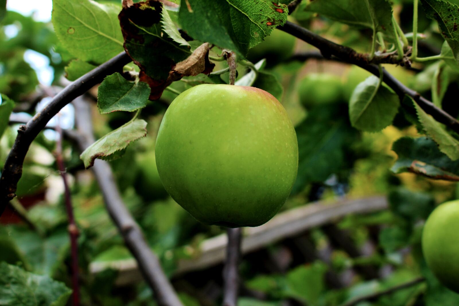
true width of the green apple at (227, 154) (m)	0.073
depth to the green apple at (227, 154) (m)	0.268
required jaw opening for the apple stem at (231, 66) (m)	0.004
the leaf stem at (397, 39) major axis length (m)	0.026
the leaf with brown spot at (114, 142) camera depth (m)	0.281
